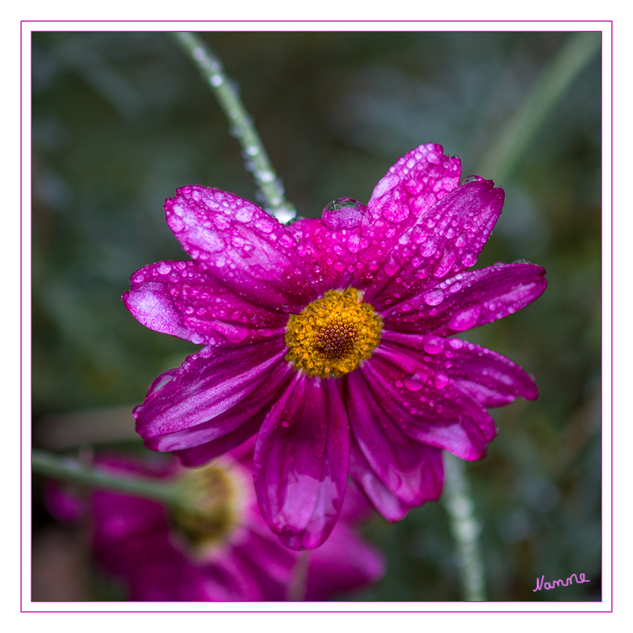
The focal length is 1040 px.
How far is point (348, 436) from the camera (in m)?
0.14
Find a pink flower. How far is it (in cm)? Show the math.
Position in the image: (334, 341)
Edges: (135, 415), (537, 266)
Apparent span = √((537 - 135)² + (415 - 266)²) = 429 px
True span ≈ 5.6 cm
Distance = focal length × true span / apparent span = 1040 × 5.6 / 429 = 13.6 cm
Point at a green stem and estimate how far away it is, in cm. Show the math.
Position in the image: (239, 125)
Edges: (190, 33), (288, 220)
Apparent span = √((288 - 190)² + (220 - 33)²) = 211 px
True span ≈ 3.0 cm
Distance = focal length × true span / apparent span = 1040 × 3.0 / 211 = 14.8 cm
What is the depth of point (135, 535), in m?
0.20
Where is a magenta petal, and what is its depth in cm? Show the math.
Position in the image: (302, 462)
Edges: (295, 548), (311, 378)
Apparent span = √((311 - 295)² + (548 - 378)²) = 171 px
True span ≈ 2.3 cm
Distance = focal length × true span / apparent span = 1040 × 2.3 / 171 = 14.0 cm
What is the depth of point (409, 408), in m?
0.14
